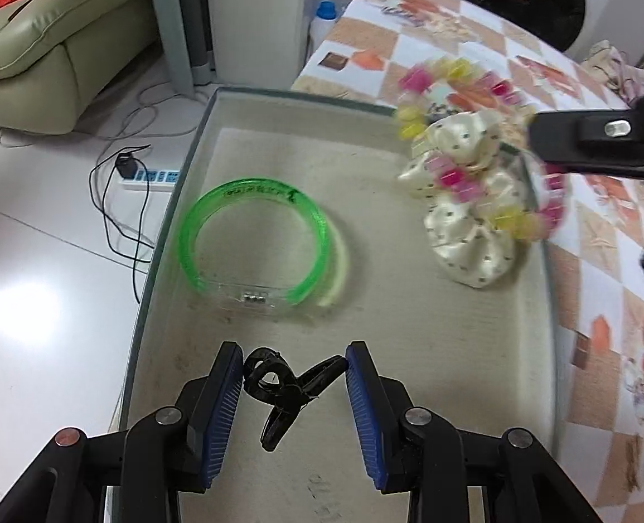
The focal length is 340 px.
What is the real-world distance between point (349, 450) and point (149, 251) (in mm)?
755

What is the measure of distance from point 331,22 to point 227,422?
1.095 meters

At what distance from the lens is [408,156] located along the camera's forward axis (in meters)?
0.222

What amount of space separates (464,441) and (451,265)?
0.428 ft

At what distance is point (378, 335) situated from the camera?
0.567ft

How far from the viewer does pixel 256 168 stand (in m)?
0.203

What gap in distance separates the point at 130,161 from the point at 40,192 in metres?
0.359

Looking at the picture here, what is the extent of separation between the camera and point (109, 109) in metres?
0.899

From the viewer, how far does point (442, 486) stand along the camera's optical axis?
0.055 meters

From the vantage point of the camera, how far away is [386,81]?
0.857 feet

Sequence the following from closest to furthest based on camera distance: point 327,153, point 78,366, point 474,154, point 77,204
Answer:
point 474,154 < point 327,153 < point 78,366 < point 77,204

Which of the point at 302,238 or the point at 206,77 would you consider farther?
the point at 206,77

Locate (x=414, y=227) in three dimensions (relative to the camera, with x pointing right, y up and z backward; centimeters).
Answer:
(5.5, 2.0, -19.9)

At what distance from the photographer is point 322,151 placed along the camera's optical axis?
21.5 cm

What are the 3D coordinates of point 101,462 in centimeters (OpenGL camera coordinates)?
(-5.1, -4.8, -5.9)

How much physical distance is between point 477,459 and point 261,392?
0.073 metres

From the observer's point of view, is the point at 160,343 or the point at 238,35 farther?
the point at 238,35

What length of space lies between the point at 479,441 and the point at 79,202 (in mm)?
1017

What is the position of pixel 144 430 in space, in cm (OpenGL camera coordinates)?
(-4.1, -4.0, -6.6)

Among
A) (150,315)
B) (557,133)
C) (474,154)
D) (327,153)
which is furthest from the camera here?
(327,153)

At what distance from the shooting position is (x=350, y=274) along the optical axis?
0.183 meters

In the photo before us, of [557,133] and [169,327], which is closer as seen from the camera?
[557,133]

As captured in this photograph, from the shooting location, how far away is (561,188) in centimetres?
10.0
